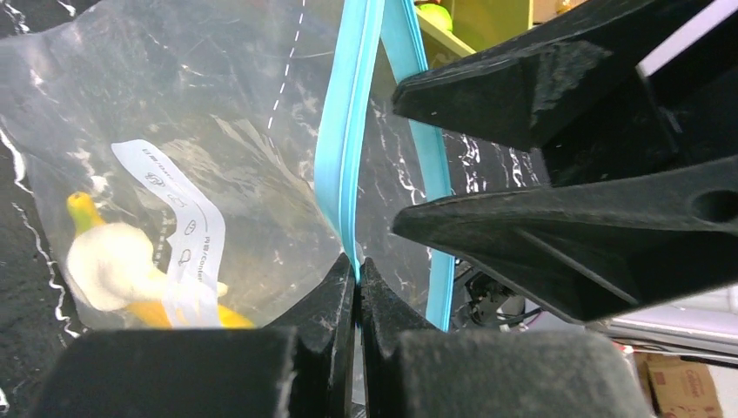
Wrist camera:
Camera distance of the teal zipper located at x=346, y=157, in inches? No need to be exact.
Approximately 5 inches.
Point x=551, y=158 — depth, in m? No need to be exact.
Approximately 0.16 meters.
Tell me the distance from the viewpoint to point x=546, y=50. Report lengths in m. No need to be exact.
Approximately 0.13 meters.
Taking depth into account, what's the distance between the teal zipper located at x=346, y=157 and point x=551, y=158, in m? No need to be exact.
Approximately 0.10 meters.
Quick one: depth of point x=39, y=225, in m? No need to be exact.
Approximately 0.27 meters.
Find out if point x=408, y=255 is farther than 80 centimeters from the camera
No.
